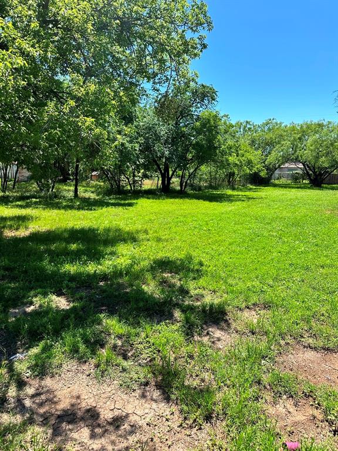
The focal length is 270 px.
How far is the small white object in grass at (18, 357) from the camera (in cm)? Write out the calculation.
Opposite edges: (9, 358), (26, 355)
Physical size ≈ 14.7 cm
Apparent size = √((26 − 9)² + (358 − 355)²) = 17 px
Depth = focal length × physical size ÷ apparent size = 270 × 14.7 ÷ 17 = 233.5 cm
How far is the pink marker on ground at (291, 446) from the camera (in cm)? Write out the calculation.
Opposite edges: (284, 445), (300, 445)
Physical size ≈ 9.7 cm
Apparent size = 300 − 284 = 16 px
Depth = focal length × physical size ÷ apparent size = 270 × 9.7 ÷ 16 = 163.7 cm
